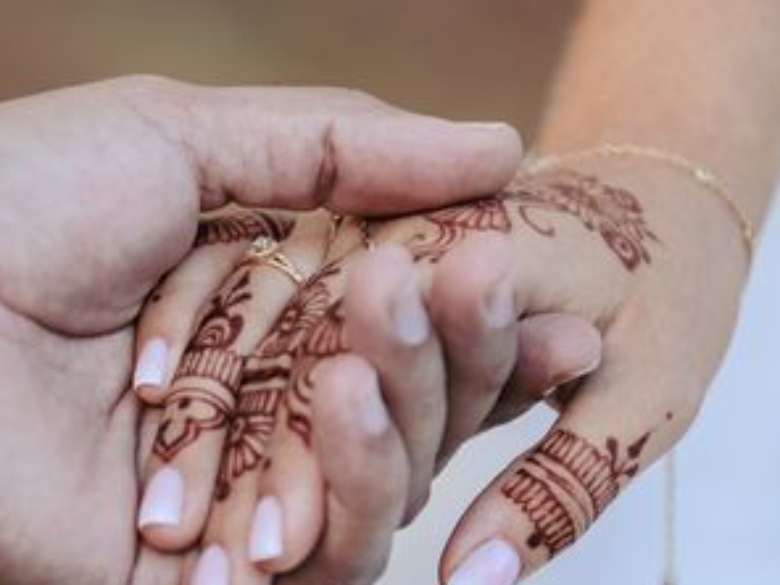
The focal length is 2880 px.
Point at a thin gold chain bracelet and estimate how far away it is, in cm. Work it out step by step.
Pixel: (673, 164)
Opposite edges: (546, 156), (754, 227)
Size in pixels = sqrt((754 - 546)^2 + (227 - 156)^2) = 220 px
True size: about 4.2 cm
Distance from the camera = focal length * true size / size in pixels = 2880 * 4.2 / 220 = 55.0 cm
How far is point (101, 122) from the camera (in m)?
0.51
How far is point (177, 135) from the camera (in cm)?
51.6
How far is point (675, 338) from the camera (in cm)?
51.4
